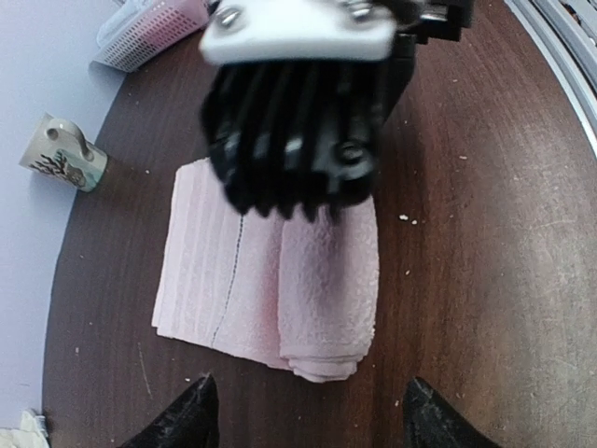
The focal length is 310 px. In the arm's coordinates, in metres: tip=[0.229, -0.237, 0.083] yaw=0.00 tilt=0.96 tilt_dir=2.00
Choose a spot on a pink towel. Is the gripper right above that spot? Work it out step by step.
Pink towel: at (312, 280)
Going straight down, the gripper lands at: (379, 383)
Offset right in the image ≈ -0.011 m
Offset up in the image ≈ 0.046 m
Image right, in the arm's axes = (cos(yaw), sin(yaw)) = (cos(0.00), sin(0.00)) = (1.000, 0.000)
Image up, in the arm's axes = (-sin(yaw), cos(yaw)) = (0.000, 1.000)
Move = offset right × image right + offset up × image up = -0.011 × (1.000, 0.000) + 0.046 × (0.000, 1.000) = (-0.011, 0.046) m
Target = tip + move = (0.229, -0.237) + (-0.011, 0.046) = (0.218, -0.191) m
Distance to move = √((-0.011)² + 0.046²) = 0.047 m
Lined up (within 0.02 m)? 0.047 ≥ 0.02, so no
